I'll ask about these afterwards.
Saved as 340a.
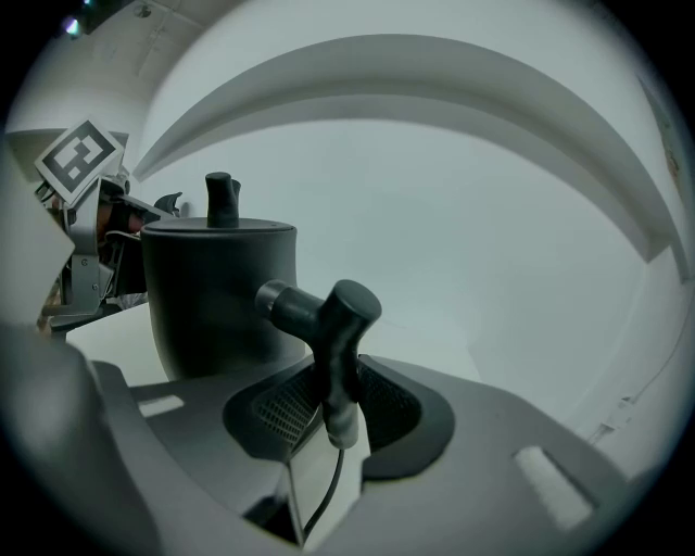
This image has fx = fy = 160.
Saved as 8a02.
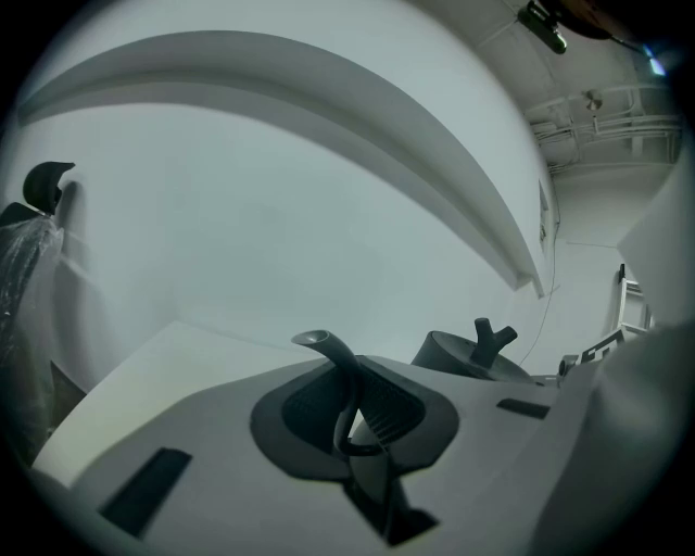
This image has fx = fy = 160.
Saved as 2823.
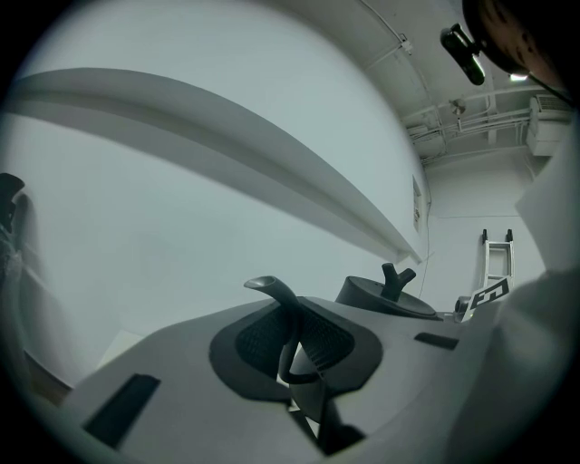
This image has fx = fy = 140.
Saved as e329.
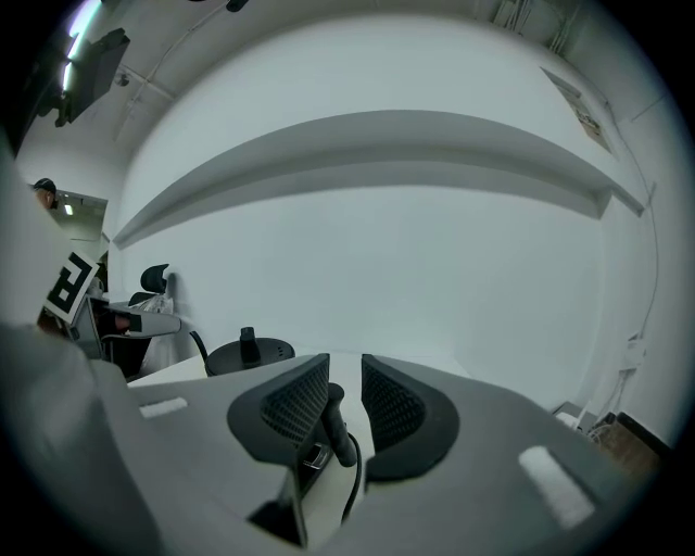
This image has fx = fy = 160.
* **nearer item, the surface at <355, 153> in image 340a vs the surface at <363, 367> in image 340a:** surface at <363, 367> in image 340a
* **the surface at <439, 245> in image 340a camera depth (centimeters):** 38.2
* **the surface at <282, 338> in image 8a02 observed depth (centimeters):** 42.8
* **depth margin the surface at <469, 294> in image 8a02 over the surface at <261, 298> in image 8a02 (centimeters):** 29.4
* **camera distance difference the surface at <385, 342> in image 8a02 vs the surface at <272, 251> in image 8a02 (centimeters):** 16.1
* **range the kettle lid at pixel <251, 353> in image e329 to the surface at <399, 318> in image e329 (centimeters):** 44.2
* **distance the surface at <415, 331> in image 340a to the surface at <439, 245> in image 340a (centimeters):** 25.5
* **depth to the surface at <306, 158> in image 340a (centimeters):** 44.8
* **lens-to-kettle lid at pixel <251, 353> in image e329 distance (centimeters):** 15.0
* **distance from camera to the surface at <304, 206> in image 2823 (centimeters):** 57.1
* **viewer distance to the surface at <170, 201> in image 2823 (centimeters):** 33.0
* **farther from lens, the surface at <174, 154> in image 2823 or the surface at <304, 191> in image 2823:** surface at <304, 191> in image 2823
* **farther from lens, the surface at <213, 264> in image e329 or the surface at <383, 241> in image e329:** surface at <213, 264> in image e329
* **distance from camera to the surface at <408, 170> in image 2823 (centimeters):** 92.0
